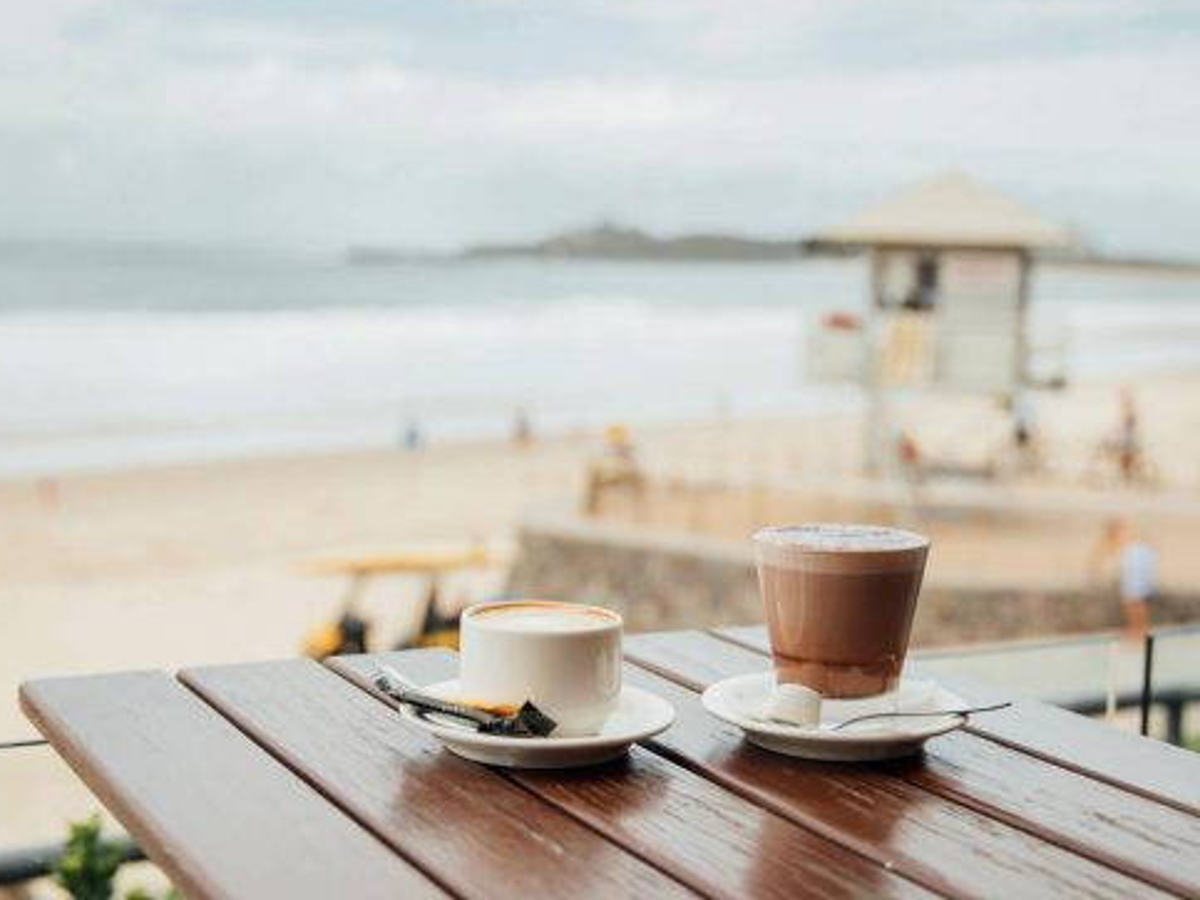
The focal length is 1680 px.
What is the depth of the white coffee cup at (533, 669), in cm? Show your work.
Edges: (458, 665), (622, 665)
True size across the view: about 11.6 cm
Apparent size = 622 - 458 = 164 px
Distance = focal length * true size / apparent size = 1680 * 11.6 / 164 = 118.8 cm
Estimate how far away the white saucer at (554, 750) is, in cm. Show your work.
Edges: (413, 726), (673, 705)
True size across the view: about 18.4 cm
Apparent size = sqrt((673 - 413)^2 + (726 - 705)^2) = 261 px
Distance = focal length * true size / apparent size = 1680 * 18.4 / 261 = 118.4 cm
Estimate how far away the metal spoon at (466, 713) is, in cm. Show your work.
Edges: (377, 686), (555, 728)
True size across the view: about 12.9 cm
Apparent size = sqrt((555 - 377)^2 + (728 - 686)^2) = 183 px
Distance = focal length * true size / apparent size = 1680 * 12.9 / 183 = 118.4 cm
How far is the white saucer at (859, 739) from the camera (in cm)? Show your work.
Edges: (702, 706), (966, 721)
True size across the view: about 19.4 cm
Apparent size = sqrt((966 - 702)^2 + (721 - 706)^2) = 264 px
Distance = focal length * true size / apparent size = 1680 * 19.4 / 264 = 123.5 cm
